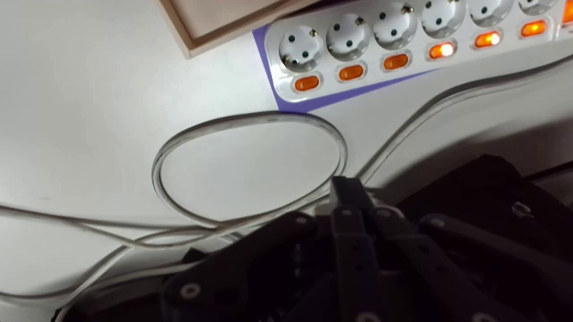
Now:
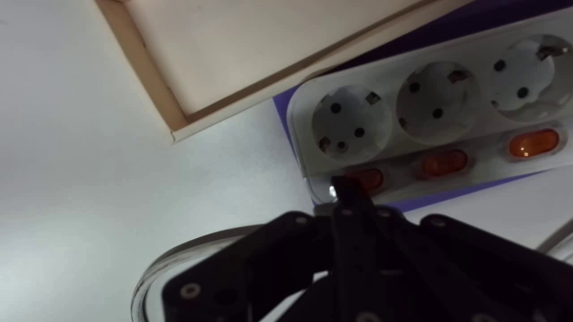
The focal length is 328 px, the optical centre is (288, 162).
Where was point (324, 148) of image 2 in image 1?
[285, 64]
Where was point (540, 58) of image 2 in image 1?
[403, 13]
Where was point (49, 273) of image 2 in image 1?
[88, 154]
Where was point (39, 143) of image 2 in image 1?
[79, 58]
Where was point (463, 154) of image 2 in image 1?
[361, 67]
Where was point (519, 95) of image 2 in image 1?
[392, 33]
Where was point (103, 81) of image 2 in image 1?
[129, 13]
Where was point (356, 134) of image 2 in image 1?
[303, 55]
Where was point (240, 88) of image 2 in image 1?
[229, 22]
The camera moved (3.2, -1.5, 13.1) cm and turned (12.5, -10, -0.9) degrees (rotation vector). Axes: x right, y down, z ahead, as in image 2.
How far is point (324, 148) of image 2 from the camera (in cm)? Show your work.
Same point in image 1: (285, 64)
Lens distortion: small
With the camera's turn undone = (285, 64) rotated by (-12.5, 10, 0.9) degrees = (343, 138)
Disparity in x = 343 - 324 = 19 px
Pixels from centre = 343 - 288 = 55 px
Depth = (focal length × move right - pixels from centre × move ahead) / disparity = (328 × 3.2 - 55 × 13.1) / 19 = (1049.6 - 720.5) / 19 = 329.1 / 19 = 17.3 cm
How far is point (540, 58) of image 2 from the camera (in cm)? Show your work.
Same point in image 1: (403, 13)
Lens distortion: small
With the camera's turn undone = (403, 13) rotated by (-12.5, 10, 0.9) degrees = (463, 87)
Disparity in x = 463 - 540 = -77 px
Pixels from centre = 463 - 288 = 175 px
Depth = (focal length × move right - pixels from centre × move ahead) / disparity = (328 × 3.2 - 175 × 13.1) / (-77) = (1049.6 - 2292.5) / (-77) = -1242.9 / (-77) = 16.1 cm
